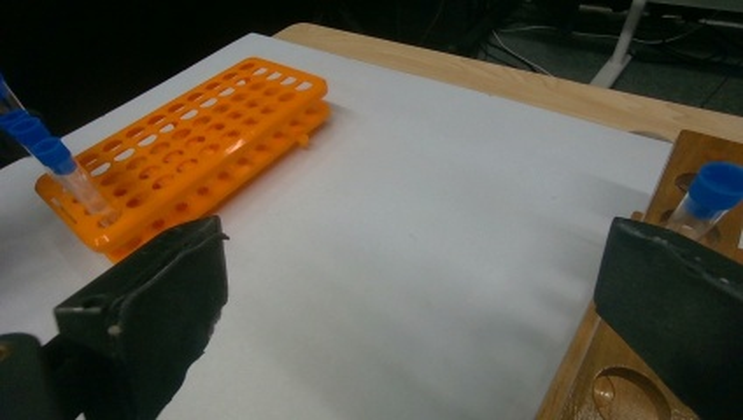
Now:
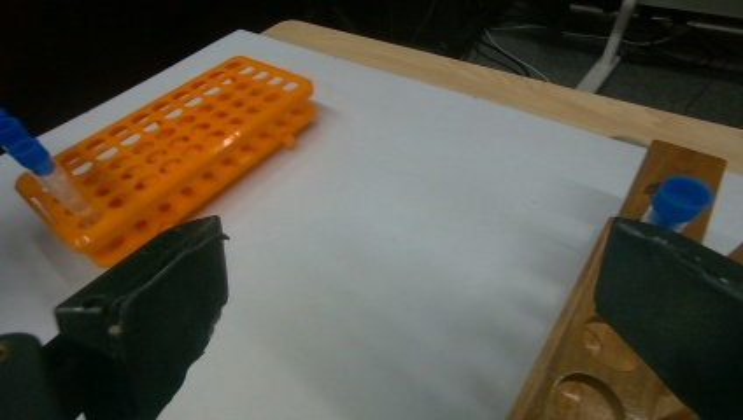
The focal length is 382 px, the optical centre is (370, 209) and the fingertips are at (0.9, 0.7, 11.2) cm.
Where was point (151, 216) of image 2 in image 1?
[168, 215]
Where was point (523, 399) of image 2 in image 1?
[552, 397]
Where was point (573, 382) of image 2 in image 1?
[608, 377]
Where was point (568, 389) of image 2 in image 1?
[599, 386]
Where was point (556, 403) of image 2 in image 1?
[594, 398]
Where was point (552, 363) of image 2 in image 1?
[588, 357]
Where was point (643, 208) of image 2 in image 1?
[676, 198]
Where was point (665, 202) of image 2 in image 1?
[704, 189]
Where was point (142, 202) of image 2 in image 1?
[159, 201]
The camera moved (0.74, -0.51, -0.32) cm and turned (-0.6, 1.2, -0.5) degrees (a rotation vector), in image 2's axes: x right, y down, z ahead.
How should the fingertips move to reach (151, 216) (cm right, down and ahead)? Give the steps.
In image 1: (168, 215)
Lens distortion: small
Corrected for the turn = (168, 215) rotated by (0.6, -1.2, 0.5) degrees = (158, 209)
Shift in x = 158 - 151 = 7 px, too small to triangulate
Depth by eye ~ 30.1 cm
Right of the camera ~ -17.4 cm
Down from the camera ~ 0.5 cm
Offset = (right, down, depth) - fingertips = (-17.4, 0.5, 30.1) - (0.9, 0.7, 11.2) = (-18.3, -0.2, 18.9) cm
Between the fingers? no
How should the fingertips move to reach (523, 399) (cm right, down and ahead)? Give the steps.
In image 1: (552, 397)
Lens distortion: small
Corrected for the turn = (552, 397) rotated by (0.6, -1.2, 0.5) degrees = (540, 392)
Shift in x = 540 - 523 = 17 px
Pixels from centre = 540 - 370 = 170 px
Depth = (focal length * move right - pixels from centre * move ahead) / shift = (382 * 0.74 - 170 * (-0.32)) / 17 = (282.68 - (-54.4)) / 17 = 337.08 / 17 = 19.8 cm
Right of the camera ~ 8.0 cm
Down from the camera ~ 10.0 cm
Offset = (right, down, depth) - fingertips = (8.0, 10.0, 19.8) - (0.9, 0.7, 11.2) = (7.1, 9.3, 8.6) cm
Between the fingers? no
